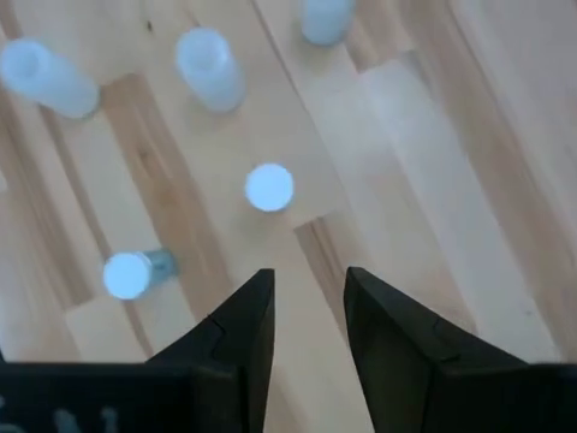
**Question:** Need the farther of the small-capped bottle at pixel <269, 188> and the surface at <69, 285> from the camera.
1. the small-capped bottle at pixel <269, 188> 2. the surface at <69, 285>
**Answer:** 2.

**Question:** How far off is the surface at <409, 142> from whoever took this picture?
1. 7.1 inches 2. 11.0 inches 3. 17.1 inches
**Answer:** 2.

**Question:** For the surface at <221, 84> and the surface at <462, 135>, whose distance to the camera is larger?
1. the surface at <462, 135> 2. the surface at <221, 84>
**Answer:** 1.

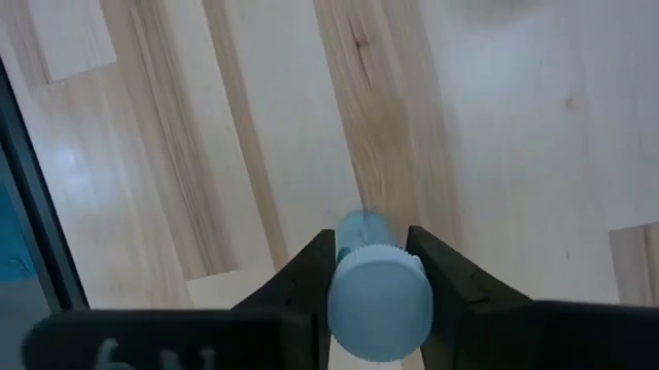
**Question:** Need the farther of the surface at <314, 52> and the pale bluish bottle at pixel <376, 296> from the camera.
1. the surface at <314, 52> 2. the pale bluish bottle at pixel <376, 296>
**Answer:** 1.

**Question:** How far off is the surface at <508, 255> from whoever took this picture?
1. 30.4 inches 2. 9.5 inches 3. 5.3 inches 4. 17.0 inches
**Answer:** 3.

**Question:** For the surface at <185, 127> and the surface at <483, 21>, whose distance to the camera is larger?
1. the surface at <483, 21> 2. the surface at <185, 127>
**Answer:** 2.

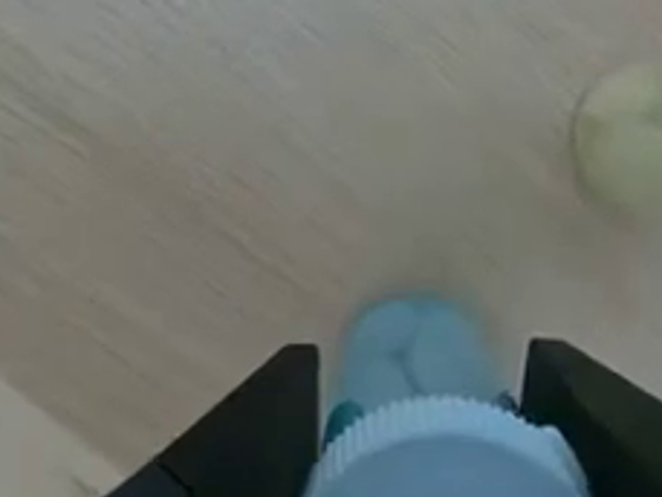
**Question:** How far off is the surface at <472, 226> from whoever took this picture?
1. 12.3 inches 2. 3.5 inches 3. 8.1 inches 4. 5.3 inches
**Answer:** 4.

